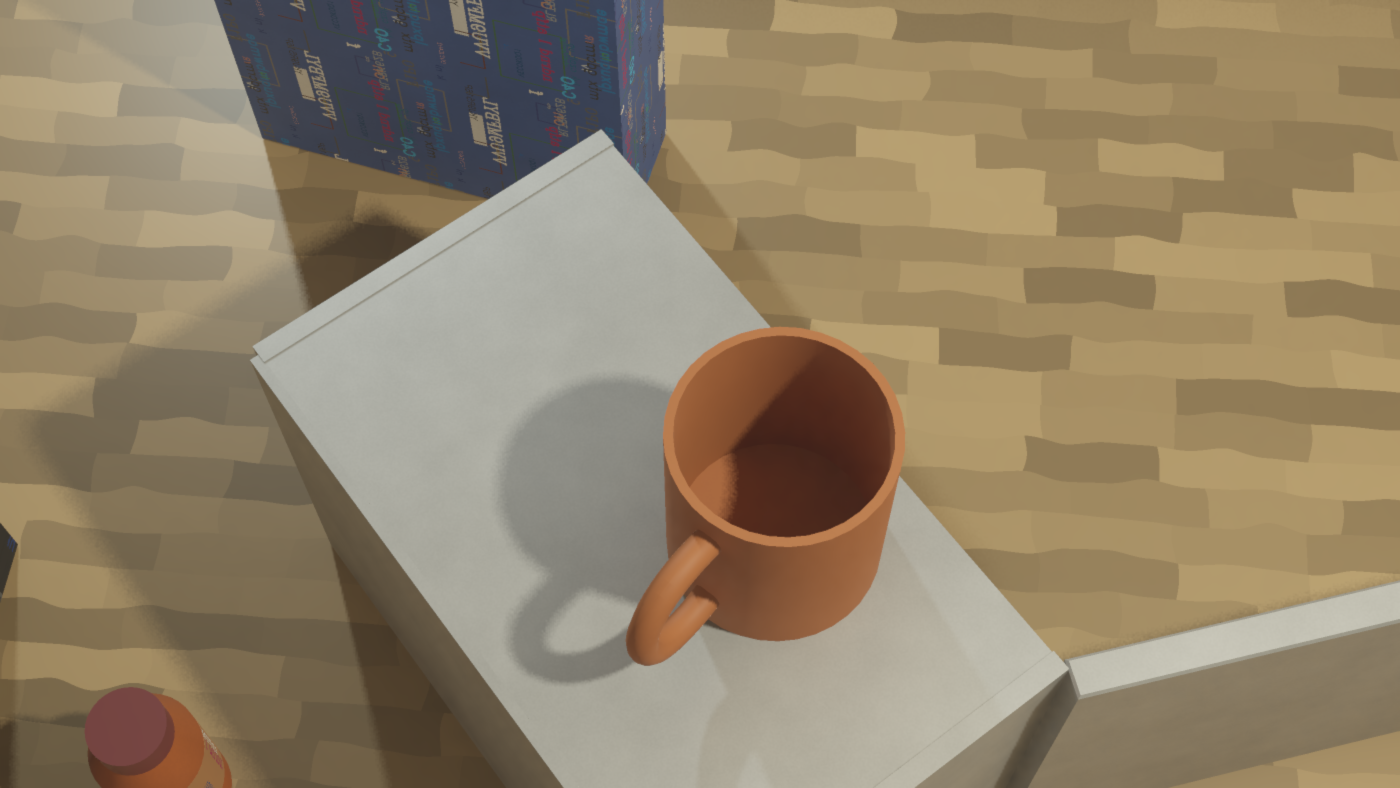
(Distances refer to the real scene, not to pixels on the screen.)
**For the log: distance between the spot at pixel <254, 495> and the spot at pixel <289, 137>?**
7.1 in

**Quick one: depth of the bottle seen at <150, 744>?**
29.1 in

**What distance is the mug seen at <774, 473> from the camera at?**
27.0 in

**Distance of the spot at pixel <1105, 320> from the lens?**
36.0 in

**Looking at this photo, is the spot at pixel <289, 137> or the spot at pixel <685, 466> farther from where the picture was taken?**
the spot at pixel <289, 137>

